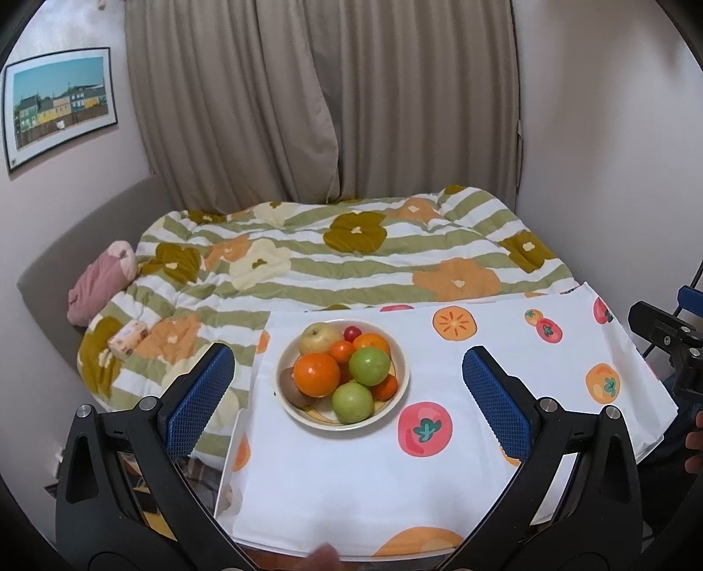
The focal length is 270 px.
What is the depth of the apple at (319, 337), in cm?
40.2
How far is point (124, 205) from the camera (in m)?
0.96
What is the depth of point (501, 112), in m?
1.09
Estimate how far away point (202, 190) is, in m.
1.38
